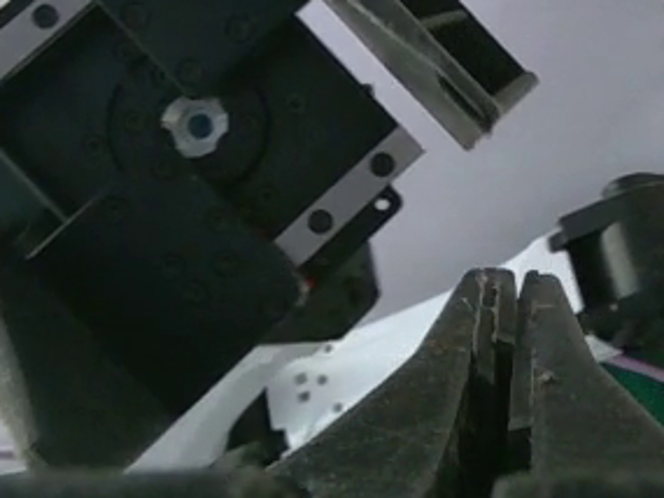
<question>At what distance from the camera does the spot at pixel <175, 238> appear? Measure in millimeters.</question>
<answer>about 240 mm</answer>
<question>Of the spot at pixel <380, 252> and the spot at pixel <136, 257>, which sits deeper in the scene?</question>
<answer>the spot at pixel <380, 252></answer>
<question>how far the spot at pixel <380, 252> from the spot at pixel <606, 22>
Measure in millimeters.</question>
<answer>about 266 mm</answer>
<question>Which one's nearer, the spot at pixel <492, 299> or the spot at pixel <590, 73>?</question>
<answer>the spot at pixel <492, 299></answer>
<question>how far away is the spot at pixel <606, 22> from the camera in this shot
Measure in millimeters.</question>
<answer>about 745 mm</answer>
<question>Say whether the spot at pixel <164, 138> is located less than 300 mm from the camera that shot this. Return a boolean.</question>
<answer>true</answer>
